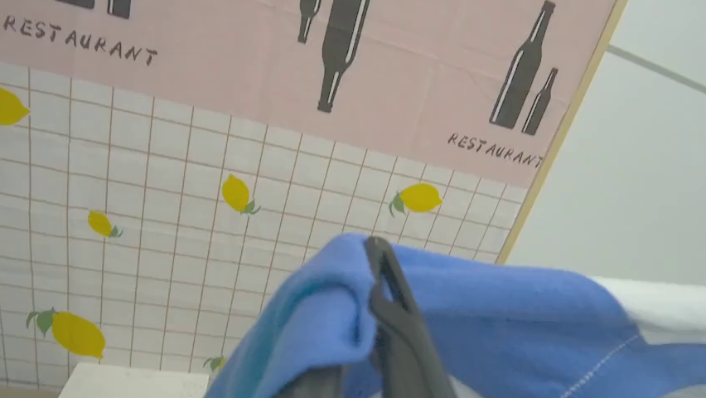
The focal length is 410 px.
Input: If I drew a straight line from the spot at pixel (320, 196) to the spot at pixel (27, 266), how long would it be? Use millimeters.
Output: 452 millimeters.
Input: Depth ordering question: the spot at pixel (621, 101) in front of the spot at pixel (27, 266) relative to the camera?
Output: No.
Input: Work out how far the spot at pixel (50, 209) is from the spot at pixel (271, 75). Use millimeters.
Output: 365 millimeters.
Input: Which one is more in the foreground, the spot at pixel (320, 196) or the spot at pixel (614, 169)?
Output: The spot at pixel (320, 196).
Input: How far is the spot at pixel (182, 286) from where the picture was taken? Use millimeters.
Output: 640 millimeters.
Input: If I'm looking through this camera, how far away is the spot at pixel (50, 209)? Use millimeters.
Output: 556 millimeters.
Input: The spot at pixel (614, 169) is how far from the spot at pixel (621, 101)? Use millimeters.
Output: 155 millimeters.
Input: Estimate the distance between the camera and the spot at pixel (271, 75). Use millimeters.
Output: 549 millimeters.
